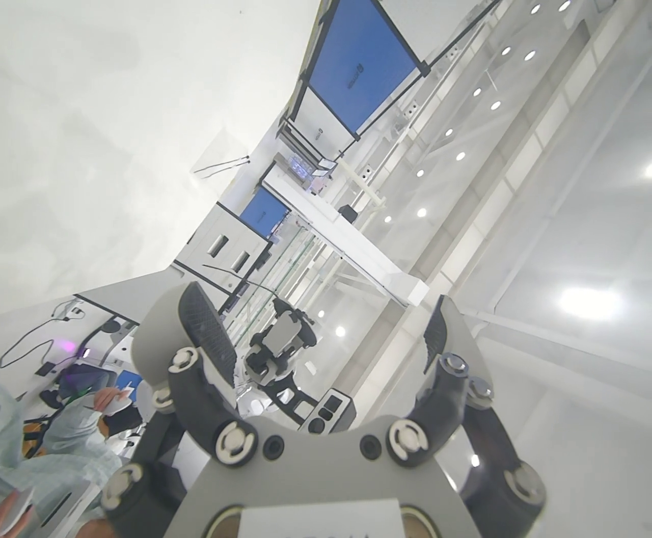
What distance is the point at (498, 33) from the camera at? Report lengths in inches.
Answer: Depth: 173.3 in.
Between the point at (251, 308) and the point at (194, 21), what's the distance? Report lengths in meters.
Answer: It comes to 5.139 m.
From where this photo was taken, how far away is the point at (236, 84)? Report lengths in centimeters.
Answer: Depth: 32.3 cm.
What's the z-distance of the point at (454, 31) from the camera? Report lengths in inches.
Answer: Somewhere near 59.9 in.
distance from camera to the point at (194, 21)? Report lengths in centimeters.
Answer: It's roughly 18.2 cm from the lens.
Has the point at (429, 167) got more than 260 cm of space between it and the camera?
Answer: yes
